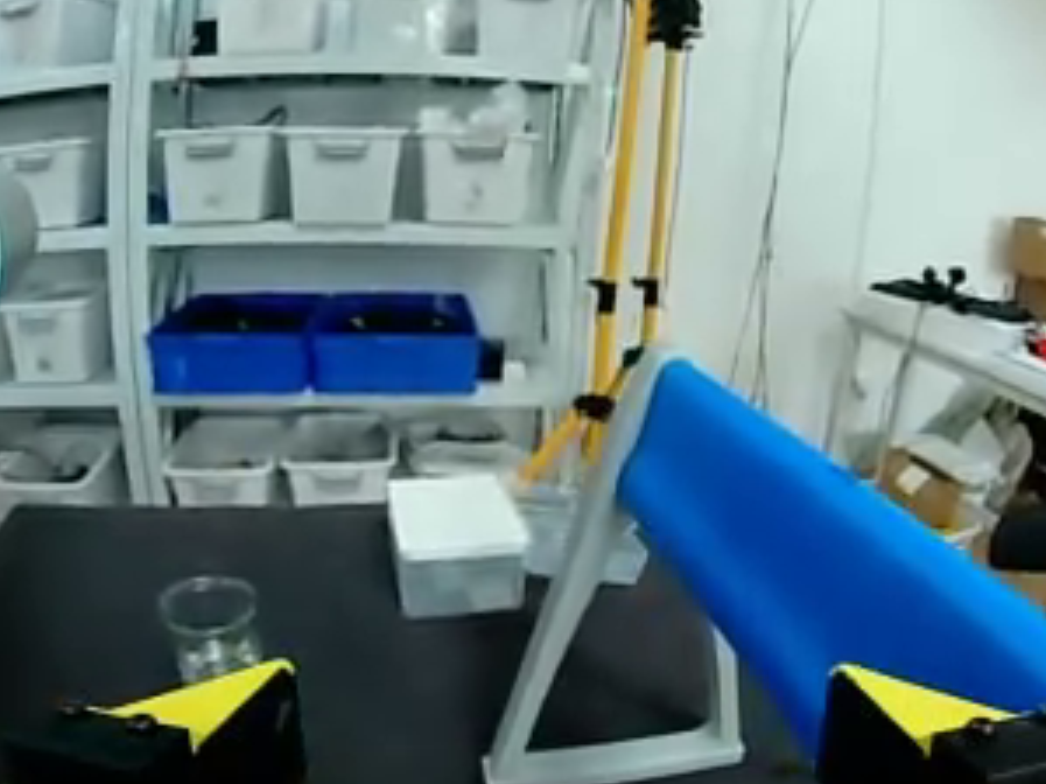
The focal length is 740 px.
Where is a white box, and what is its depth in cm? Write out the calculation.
Pixel: (460, 533)
Endpoints: (395, 551), (530, 536)
Apparent size = sqrt((530 - 395)^2 + (551 - 536)^2) = 136 px
Actual size ≈ 10.8 cm
Depth = focal length * actual size / apparent size = 740 * 10.8 / 136 = 58.8 cm
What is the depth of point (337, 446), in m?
2.191
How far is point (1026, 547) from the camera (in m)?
1.218
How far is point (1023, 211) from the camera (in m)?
2.828
